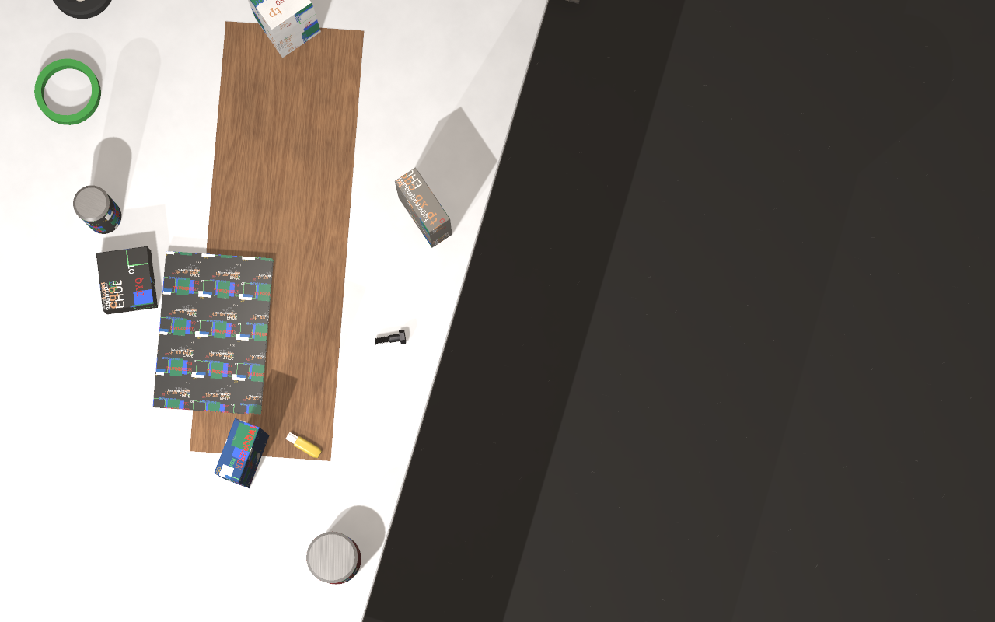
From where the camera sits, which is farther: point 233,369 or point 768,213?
point 768,213

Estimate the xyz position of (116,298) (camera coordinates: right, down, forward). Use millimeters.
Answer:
(-562, -19, 3980)

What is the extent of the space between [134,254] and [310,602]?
576 mm

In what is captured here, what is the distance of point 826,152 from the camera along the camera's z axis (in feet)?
16.397

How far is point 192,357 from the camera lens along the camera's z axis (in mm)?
3999

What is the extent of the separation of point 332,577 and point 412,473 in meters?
1.067

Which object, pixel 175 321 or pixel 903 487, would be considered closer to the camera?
pixel 175 321

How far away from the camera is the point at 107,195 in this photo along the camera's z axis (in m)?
3.913

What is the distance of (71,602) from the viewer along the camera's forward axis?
397.4 cm

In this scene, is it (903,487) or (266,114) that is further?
(903,487)

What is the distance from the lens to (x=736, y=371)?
194.89 inches

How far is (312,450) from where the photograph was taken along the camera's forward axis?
398.8 centimetres

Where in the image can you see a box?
[424, 207]

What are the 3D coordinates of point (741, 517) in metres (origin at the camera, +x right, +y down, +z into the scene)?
(0.446, 0.377, 4.919)

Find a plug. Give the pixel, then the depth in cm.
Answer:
(304, 445), 398.9 cm

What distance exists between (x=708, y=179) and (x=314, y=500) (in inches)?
51.52

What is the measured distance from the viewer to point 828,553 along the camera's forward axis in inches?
193.35

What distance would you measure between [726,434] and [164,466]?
4.298ft

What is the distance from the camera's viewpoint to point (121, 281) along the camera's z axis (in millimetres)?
3983
